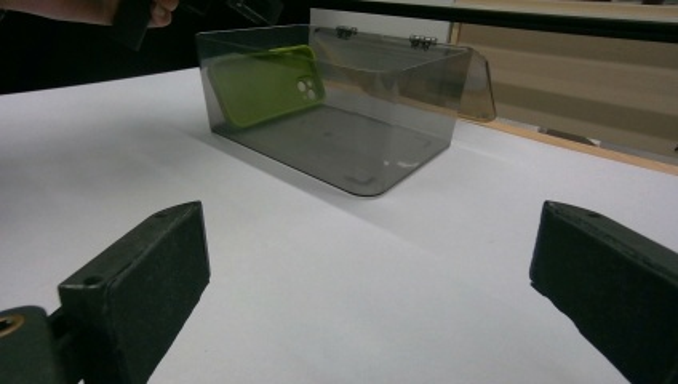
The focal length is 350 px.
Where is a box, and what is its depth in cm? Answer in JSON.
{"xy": [342, 100], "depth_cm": 24.5}
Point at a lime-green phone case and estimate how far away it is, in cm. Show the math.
Location: (267, 84)
Endpoints: (257, 53), (276, 116)
Size in pixels = √((276 − 257)² + (116 − 53)²) = 66 px
Real size ≈ 5.2 cm
Depth = focal length × real size / size in pixels = 350 × 5.2 / 66 = 27.6 cm
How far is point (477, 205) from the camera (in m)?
0.28
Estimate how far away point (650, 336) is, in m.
0.06
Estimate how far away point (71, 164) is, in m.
0.31
